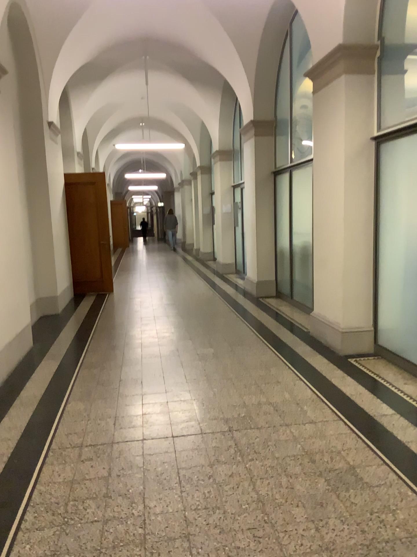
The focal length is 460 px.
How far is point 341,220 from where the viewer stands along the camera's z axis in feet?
15.5

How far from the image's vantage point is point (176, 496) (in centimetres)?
246

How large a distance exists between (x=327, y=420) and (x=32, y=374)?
276cm

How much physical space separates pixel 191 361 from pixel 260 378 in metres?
0.83

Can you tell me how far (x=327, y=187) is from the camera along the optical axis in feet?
16.2

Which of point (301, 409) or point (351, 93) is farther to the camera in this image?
point (351, 93)

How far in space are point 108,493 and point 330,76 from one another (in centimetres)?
429

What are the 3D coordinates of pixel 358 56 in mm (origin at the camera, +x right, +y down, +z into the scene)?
(1440, -2125, 4469)

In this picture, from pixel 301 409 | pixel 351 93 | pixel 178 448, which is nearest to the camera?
pixel 178 448

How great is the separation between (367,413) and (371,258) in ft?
6.51

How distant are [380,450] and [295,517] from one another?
863mm

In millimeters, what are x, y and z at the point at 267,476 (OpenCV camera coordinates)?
(325, 1122, 2604)

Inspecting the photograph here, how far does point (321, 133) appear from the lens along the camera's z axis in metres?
4.99

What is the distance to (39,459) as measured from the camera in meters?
2.88

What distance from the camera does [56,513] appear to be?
2.36 m

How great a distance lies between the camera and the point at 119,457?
2.88 meters

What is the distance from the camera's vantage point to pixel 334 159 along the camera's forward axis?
4770mm

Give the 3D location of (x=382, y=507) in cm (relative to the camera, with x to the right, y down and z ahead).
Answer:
(86, 115, 231)

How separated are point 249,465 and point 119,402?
4.49 feet

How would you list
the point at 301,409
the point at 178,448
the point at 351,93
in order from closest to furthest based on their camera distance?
1. the point at 178,448
2. the point at 301,409
3. the point at 351,93

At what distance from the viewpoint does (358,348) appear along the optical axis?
4723mm
